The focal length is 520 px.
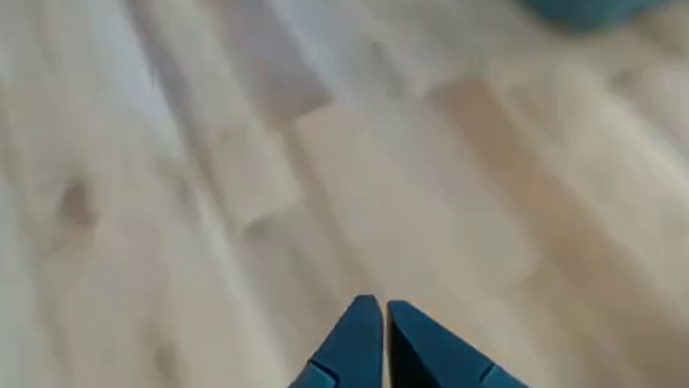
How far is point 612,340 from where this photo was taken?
0.23 metres

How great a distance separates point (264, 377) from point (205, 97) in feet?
0.57

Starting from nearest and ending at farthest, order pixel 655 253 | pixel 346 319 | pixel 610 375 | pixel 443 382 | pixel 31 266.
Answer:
pixel 443 382 → pixel 346 319 → pixel 610 375 → pixel 655 253 → pixel 31 266

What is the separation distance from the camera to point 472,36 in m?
0.33

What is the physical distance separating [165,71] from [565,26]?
0.24 metres

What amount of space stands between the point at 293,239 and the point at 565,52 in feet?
0.65

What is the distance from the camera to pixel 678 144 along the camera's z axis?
277 millimetres

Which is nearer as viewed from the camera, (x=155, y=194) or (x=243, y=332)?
(x=243, y=332)

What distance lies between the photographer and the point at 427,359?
0.244ft

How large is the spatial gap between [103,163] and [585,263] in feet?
0.86

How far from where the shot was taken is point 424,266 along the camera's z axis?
251 mm

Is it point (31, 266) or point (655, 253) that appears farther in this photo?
point (31, 266)

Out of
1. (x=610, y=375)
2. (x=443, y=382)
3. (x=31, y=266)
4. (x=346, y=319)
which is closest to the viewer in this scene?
(x=443, y=382)

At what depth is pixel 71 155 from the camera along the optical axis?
0.990 feet

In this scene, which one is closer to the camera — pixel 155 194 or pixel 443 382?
pixel 443 382

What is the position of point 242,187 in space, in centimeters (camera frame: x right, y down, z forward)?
(-5.5, -0.3, 28.2)

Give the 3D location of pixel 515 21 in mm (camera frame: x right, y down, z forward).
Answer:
(107, -107, 331)

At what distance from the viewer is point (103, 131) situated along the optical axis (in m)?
0.31

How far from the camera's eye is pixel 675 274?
240 millimetres

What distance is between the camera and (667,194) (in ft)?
0.86

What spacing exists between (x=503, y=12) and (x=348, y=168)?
0.492 feet

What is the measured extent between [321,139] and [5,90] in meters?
0.21

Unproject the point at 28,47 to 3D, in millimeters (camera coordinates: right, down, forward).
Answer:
(-210, -97, 352)
